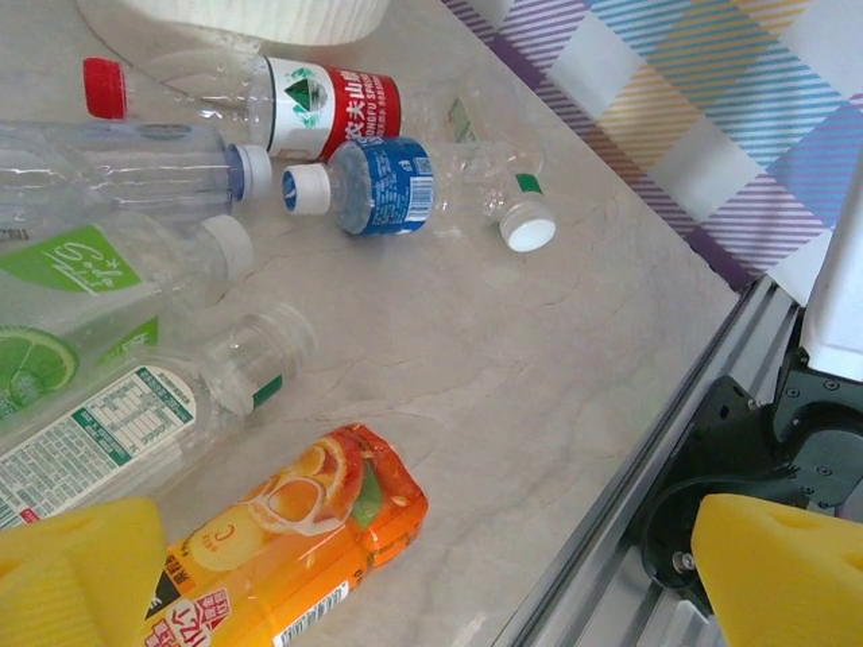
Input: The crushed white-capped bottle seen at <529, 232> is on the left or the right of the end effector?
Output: right
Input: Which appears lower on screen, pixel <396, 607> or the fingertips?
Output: pixel <396, 607>
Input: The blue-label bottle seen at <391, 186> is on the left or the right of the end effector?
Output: left
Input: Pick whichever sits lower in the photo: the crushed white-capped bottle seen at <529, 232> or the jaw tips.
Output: the jaw tips
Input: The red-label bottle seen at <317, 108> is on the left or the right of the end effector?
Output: left
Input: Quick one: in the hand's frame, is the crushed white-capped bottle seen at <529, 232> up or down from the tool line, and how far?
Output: down 4.0 cm
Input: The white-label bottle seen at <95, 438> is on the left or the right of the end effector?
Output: left
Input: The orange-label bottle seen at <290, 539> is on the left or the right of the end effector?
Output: left
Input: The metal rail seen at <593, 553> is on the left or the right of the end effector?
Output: right
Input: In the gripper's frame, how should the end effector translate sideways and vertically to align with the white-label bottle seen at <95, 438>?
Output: left 11.8 cm / down 4.6 cm
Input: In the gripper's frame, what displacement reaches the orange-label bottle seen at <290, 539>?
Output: left 5.0 cm / down 8.5 cm / forward 7.3 cm
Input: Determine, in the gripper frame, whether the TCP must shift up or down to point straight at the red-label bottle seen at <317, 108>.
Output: up
